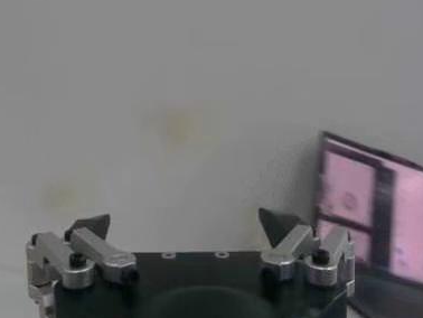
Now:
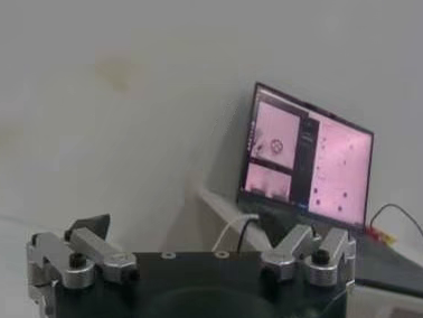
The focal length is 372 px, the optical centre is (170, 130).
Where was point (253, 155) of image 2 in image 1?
[324, 211]
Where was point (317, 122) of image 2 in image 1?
[394, 172]
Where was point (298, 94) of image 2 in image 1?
[370, 143]
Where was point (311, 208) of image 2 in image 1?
[394, 271]
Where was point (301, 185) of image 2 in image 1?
[381, 244]
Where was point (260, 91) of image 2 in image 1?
[327, 141]
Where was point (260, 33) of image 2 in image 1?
[323, 78]
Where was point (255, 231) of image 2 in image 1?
hidden
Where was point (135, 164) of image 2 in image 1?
[195, 221]
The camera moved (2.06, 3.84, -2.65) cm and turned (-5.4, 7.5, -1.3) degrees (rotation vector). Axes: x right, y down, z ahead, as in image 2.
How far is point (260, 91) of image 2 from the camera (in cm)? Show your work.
In image 1: (327, 141)
Lens distortion: small
Without the rotation = (327, 141) rotated by (5.4, -7.5, 1.3) degrees = (273, 109)
Shift in y = 109 - 91 = 18 px
Pixels from centre = 109 - 130 = -21 px
Depth = (focal length * move down - pixels from centre * move ahead) / shift = (372 * 3.84 - (-21) * (-2.65)) / 18 = (1428.48 - 55.65) / 18 = 1372.83 / 18 = 76.3 cm
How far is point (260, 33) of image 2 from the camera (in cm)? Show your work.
In image 1: (323, 78)
Lens distortion: small
Without the rotation = (323, 78) rotated by (5.4, -7.5, 1.3) degrees = (272, 48)
Shift in y = 48 - 33 = 15 px
Pixels from centre = 48 - 130 = -82 px
Depth = (focal length * move down - pixels from centre * move ahead) / shift = (372 * 3.84 - (-82) * (-2.65)) / 15 = (1428.48 - 217.3) / 15 = 1211.18 / 15 = 80.7 cm
